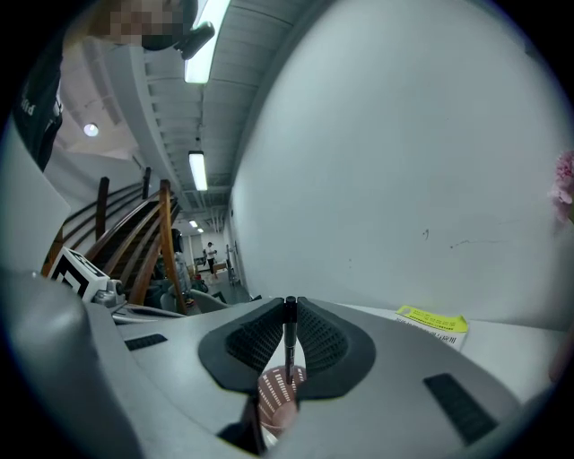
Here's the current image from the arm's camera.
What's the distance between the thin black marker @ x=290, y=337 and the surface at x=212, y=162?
roughly 2.887 metres
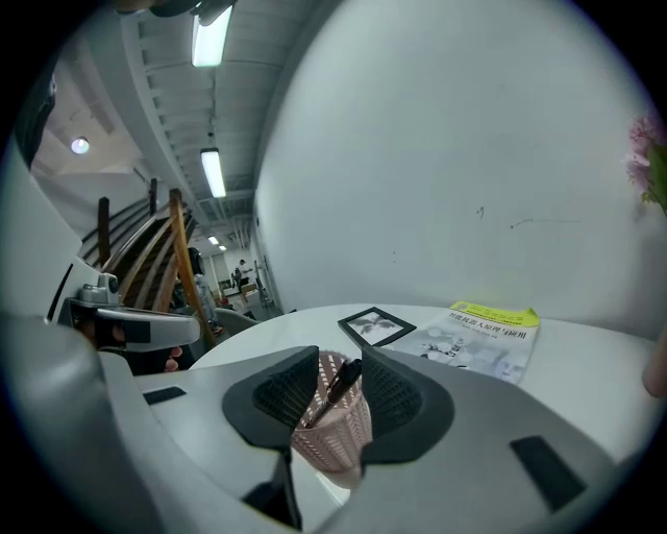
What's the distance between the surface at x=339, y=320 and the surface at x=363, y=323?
roughly 0.072 metres
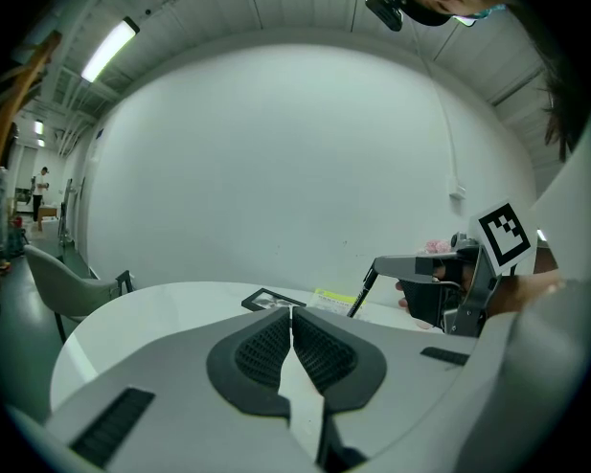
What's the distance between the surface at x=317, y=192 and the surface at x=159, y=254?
roughly 0.883 metres
